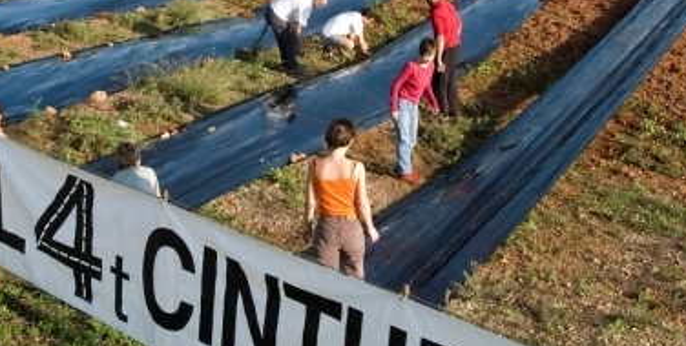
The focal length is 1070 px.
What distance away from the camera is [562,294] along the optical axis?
8.79 m

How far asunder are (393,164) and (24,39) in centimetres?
542

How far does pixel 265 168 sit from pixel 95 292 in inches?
152

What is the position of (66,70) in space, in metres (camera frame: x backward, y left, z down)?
(-12.30, 3.22, -1.21)

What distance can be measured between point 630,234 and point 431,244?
7.06ft

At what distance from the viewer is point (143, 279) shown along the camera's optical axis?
6.42 m

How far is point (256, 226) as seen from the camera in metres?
9.37

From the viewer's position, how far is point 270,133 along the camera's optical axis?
11.2 meters

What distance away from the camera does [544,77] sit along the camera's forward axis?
14.7m

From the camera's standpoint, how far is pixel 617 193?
36.0 feet

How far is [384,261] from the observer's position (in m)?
8.71

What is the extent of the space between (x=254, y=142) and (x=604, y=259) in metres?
3.61

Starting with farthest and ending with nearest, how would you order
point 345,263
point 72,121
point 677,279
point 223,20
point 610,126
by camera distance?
point 223,20, point 610,126, point 72,121, point 677,279, point 345,263

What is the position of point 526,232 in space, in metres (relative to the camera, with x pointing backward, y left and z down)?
(-9.75, -1.62, 0.53)

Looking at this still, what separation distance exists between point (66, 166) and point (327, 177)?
1.73 metres

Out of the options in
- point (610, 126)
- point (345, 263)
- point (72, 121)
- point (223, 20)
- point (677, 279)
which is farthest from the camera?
point (223, 20)

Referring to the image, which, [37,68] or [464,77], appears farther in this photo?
[464,77]

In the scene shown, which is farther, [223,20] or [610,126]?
[223,20]

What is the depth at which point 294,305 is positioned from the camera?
567 centimetres

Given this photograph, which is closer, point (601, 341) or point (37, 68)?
point (601, 341)

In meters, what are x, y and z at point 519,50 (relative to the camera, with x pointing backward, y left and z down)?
(-15.94, -2.53, -1.78)

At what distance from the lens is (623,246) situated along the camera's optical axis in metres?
9.85

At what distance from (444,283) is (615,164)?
13.3 feet
